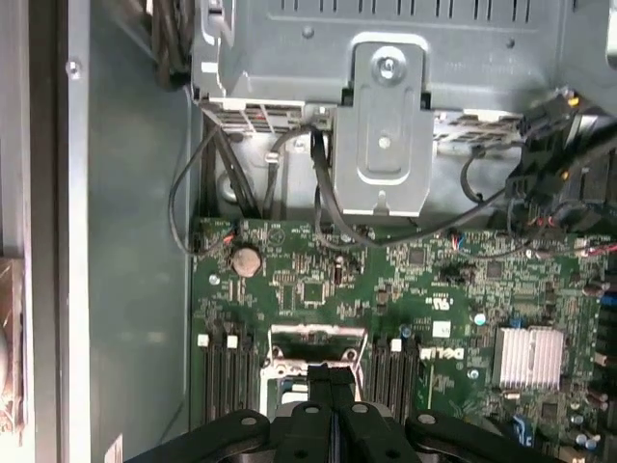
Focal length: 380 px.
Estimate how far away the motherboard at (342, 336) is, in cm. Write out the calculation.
Physical size ≈ 31.2 cm
Edge pixels: (191, 329), (604, 349)
Size in the image = √((604 - 191)² + (349 - 329)²) = 413 px
Distance from the camera = focal length · physical size / size in the image = 380 · 31.2 / 413 = 28.7 cm
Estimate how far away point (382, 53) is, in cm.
19.1
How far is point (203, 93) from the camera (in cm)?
19.4
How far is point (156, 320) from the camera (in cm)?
22.3
